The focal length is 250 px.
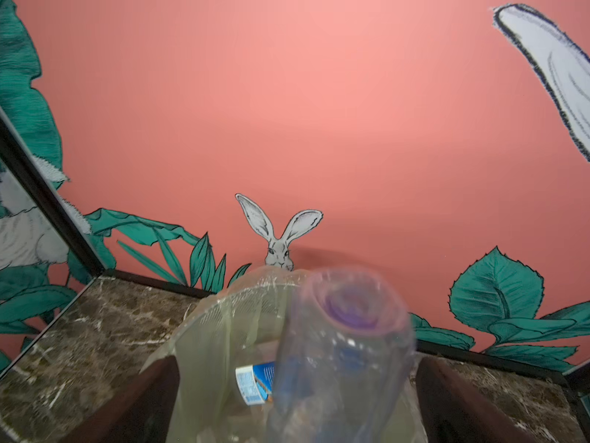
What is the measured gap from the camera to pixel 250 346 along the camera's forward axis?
350 millimetres

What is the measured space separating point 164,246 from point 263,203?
0.997 ft

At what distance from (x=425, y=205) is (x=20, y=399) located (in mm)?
807

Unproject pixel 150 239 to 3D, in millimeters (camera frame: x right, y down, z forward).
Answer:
(-348, 41, 597)

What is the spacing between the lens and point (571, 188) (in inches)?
13.07

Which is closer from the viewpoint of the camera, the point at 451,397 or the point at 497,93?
the point at 451,397

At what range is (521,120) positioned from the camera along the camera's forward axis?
0.305m

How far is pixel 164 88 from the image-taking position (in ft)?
1.250

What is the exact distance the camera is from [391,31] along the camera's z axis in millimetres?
287

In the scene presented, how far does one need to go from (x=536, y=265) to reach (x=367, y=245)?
0.891 feet

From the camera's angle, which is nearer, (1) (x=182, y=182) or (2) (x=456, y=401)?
(2) (x=456, y=401)

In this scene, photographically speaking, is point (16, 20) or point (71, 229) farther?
point (71, 229)

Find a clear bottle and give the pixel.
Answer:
(342,345)

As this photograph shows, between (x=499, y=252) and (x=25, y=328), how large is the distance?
39.12 inches

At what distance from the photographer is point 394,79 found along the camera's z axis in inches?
12.24

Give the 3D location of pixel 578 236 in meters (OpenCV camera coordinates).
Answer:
(0.419, 0.020, 0.365)

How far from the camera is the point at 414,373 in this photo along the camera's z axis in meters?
0.508

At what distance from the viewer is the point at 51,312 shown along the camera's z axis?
24.24 inches
